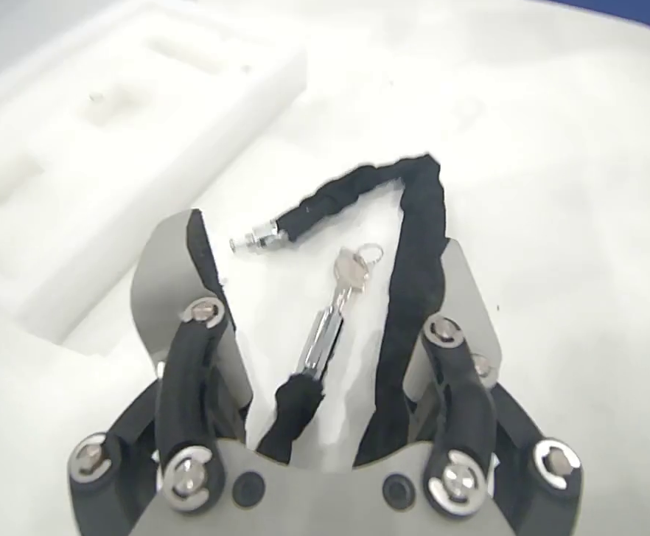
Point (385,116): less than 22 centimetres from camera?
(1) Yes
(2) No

2

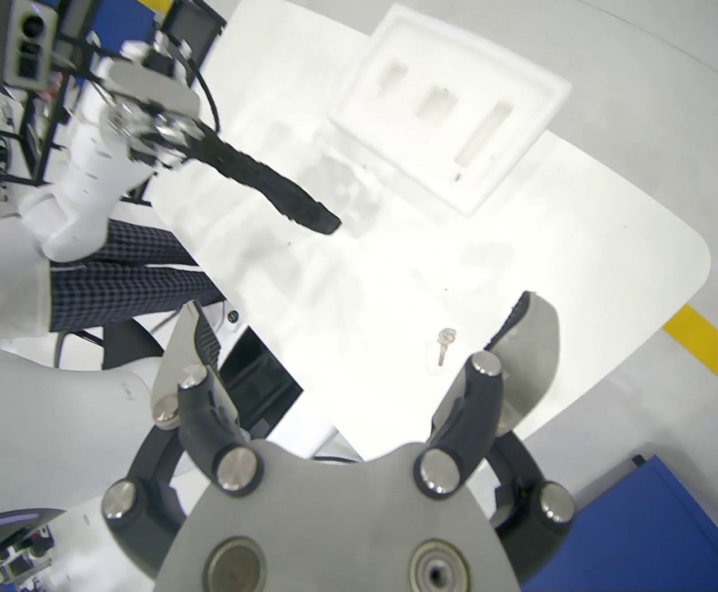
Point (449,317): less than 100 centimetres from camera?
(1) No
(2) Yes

2

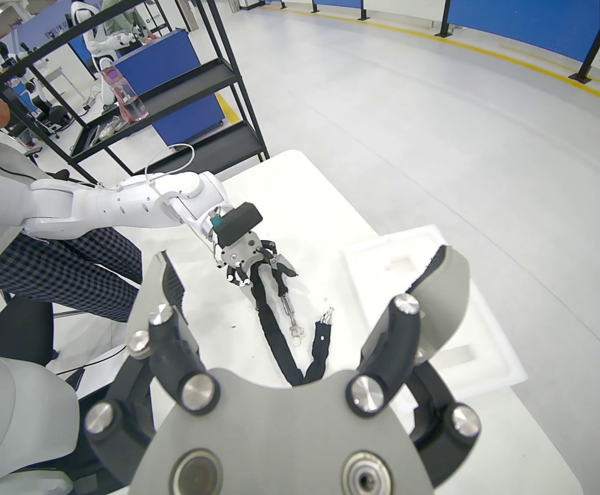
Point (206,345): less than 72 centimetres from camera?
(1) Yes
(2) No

1

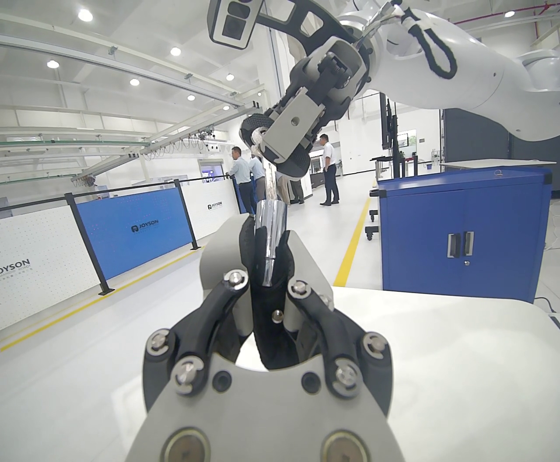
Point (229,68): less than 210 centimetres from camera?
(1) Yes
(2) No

2

